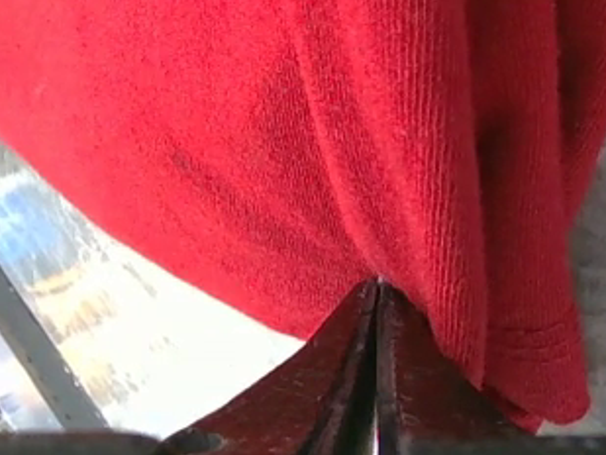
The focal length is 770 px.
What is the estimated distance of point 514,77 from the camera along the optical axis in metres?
0.092

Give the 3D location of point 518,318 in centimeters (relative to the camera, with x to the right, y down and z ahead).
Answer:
(3.1, 1.3, 11.0)

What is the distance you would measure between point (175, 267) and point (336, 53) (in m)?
0.099

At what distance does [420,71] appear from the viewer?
3.50 inches

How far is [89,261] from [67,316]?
10.2 cm

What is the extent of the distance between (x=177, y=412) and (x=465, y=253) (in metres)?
0.271

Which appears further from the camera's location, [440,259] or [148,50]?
[148,50]

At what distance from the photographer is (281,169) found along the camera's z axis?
0.142 meters

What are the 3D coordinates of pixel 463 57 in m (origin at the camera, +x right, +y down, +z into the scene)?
(0.019, -0.020, 0.089)

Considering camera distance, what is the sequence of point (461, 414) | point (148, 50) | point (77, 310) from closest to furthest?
1. point (461, 414)
2. point (148, 50)
3. point (77, 310)

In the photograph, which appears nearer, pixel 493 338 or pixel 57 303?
pixel 493 338

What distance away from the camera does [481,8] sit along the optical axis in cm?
9.0

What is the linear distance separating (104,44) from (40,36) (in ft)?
0.124

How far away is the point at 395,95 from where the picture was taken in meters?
0.092

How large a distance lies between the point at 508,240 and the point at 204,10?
73 millimetres

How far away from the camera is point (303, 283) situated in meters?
0.155

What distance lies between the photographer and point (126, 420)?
1.460 feet

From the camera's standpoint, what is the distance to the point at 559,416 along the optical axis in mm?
119

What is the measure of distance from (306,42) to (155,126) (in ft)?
0.237

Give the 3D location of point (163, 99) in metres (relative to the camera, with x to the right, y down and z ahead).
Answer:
(-0.028, -0.026, 0.163)

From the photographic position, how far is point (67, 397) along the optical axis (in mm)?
555

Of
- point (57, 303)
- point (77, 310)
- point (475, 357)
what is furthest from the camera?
point (57, 303)

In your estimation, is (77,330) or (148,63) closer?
(148,63)
